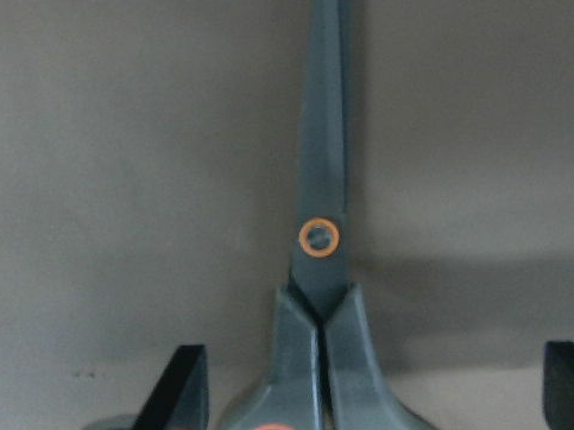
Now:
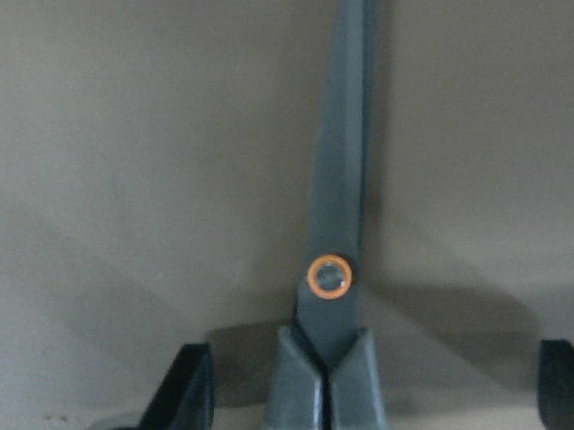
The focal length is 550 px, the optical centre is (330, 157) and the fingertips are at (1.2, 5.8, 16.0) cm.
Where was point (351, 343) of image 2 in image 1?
[341, 296]
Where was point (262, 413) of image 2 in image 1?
[262, 366]
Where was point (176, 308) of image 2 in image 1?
[183, 270]
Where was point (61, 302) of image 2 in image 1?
[82, 271]
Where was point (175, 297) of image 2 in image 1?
[182, 261]
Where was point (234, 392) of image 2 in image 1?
[236, 345]
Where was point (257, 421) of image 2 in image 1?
[258, 373]
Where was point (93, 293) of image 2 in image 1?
[109, 262]
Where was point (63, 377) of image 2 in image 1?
[88, 337]
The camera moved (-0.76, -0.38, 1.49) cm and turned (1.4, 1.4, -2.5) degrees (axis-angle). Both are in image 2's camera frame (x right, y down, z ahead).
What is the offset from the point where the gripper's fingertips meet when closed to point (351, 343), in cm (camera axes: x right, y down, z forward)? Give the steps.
Match in image 1: (341, 296)
Lens distortion: small
Corrected for the turn = (341, 296) rotated by (-1.4, -1.4, 2.5) degrees = (321, 310)
Disparity in y = 310 − 343 = -33 px
Pixels from centre = 310 − 157 = 153 px
Depth = (focal length × move down − pixels from centre × move ahead) / disparity = (550 × (-0.38) − 153 × 1.49) / (-33) = (-209 − 227.97) / (-33) = -436.97 / (-33) = 13.2 cm
Right of the camera = (x − centre x) × depth / focal length = (351 − 330) × 13.2 / 550 = 0.5 cm
Down from the camera = (y − centre y) × depth / focal length = (343 − 157) × 13.2 / 550 = 4.5 cm
Offset = (right, down, depth) − fingertips = (0.5, 4.5, 13.2) − (1.2, 5.8, 16.0) = (-0.7, -1.3, -2.8) cm
Between the fingers? maybe
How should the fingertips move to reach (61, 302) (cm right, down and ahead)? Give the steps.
Match in image 1: (82, 271)
Lens distortion: small
Corrected for the turn = (82, 271) rotated by (-1.4, -1.4, 2.5) degrees = (59, 275)
Disparity in y = 275 − 302 = -27 px
Pixels from centre = 275 − 157 = 118 px
Depth = (focal length × move down − pixels from centre × move ahead) / disparity = (550 × (-0.38) − 118 × 1.49) / (-27) = (-209 − 175.82) / (-27) = -384.82 / (-27) = 14.3 cm
Right of the camera = (x − centre x) × depth / focal length = (61 − 330) × 14.3 / 550 = -7.0 cm
Down from the camera = (y − centre y) × depth / focal length = (302 − 157) × 14.3 / 550 = 3.8 cm
Offset = (right, down, depth) − fingertips = (-7.0, 3.8, 14.3) − (1.2, 5.8, 16.0) = (-8.2, -2.0, -1.7) cm
Between the fingers? no
